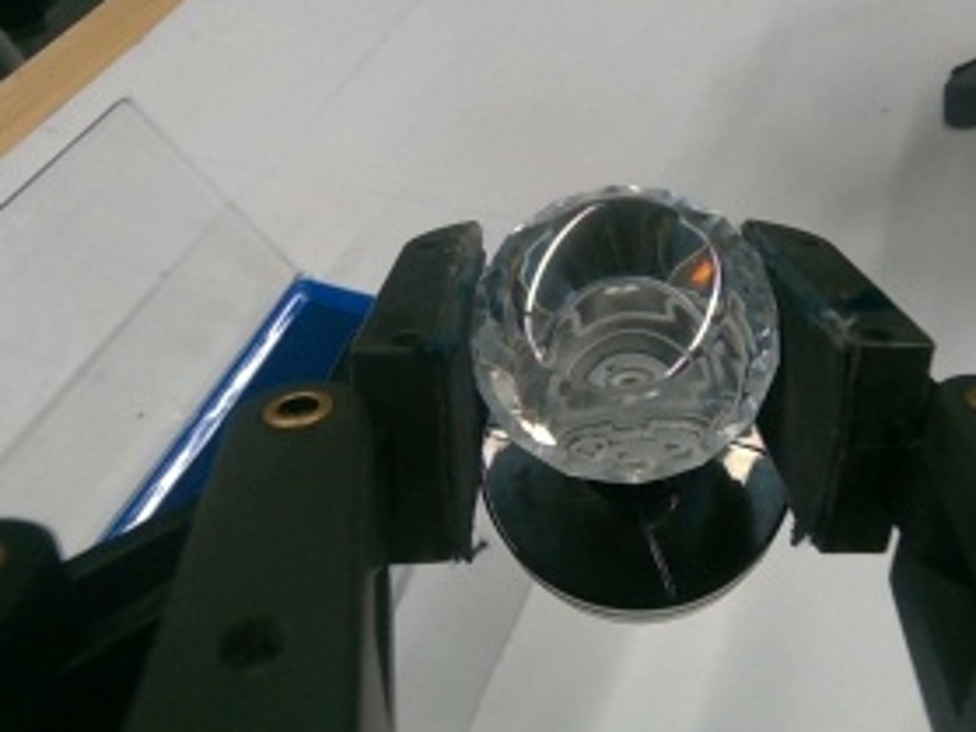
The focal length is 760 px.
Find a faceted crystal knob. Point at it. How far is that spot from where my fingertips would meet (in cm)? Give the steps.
Where the fingertips would meet: pixel (608, 304), depth ≈ 10.8 cm
Faceted crystal knob: pixel (627, 323), depth ≈ 9.1 cm
Ahead = object depth - fingertip depth = 9.1 - 10.8 = -1.7 cm
Right of the fingertips ≈ 0.2 cm
Down from the fingertips ≈ 0.3 cm
Distance = sqrt(ahead^2 + right^2 + down^2) = sqrt((-1.7)^2 + 0.2^2 + 0.3^2) = 1.7 cm
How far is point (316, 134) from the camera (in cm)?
36.9
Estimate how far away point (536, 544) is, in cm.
10.9
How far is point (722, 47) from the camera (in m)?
0.374
